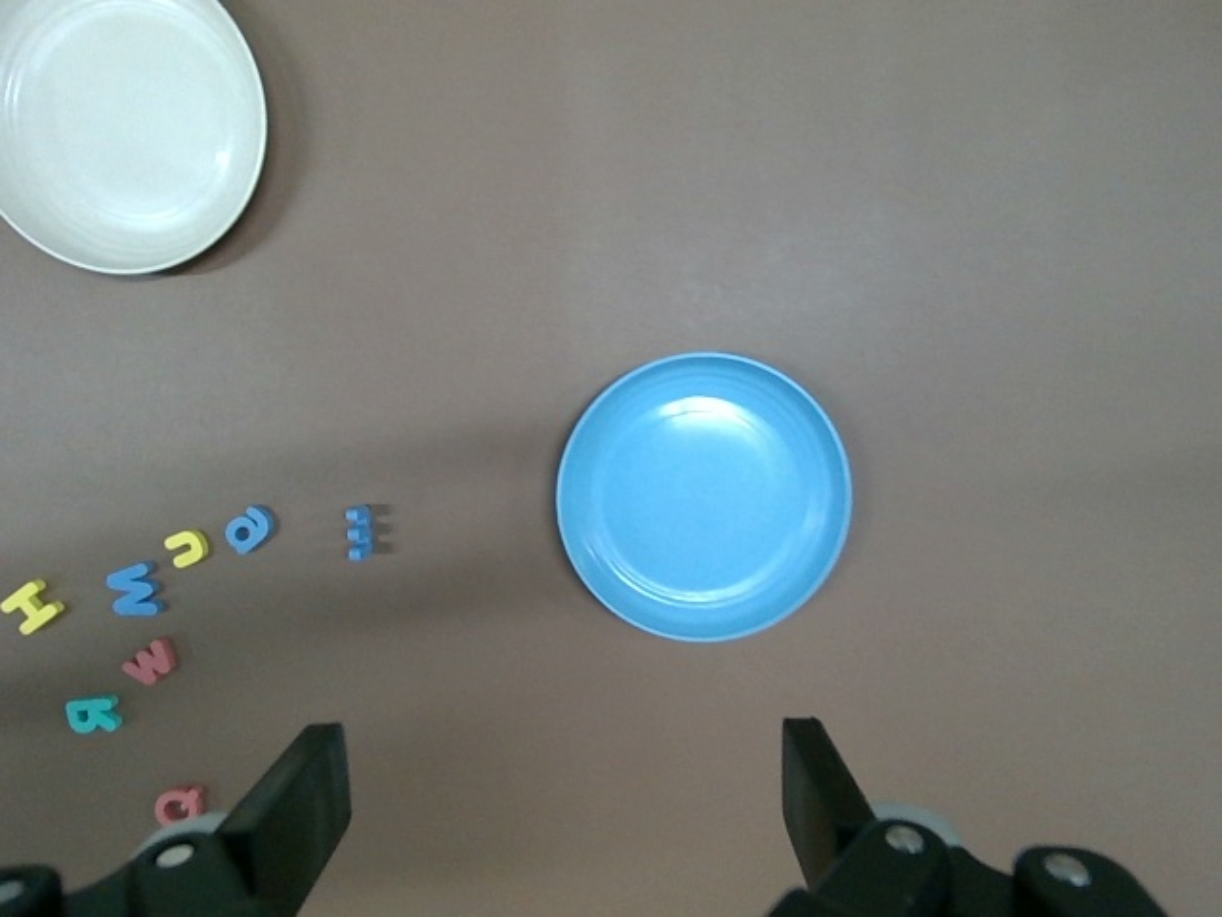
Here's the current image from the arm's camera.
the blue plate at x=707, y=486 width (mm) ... 196
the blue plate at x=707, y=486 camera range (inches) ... 20
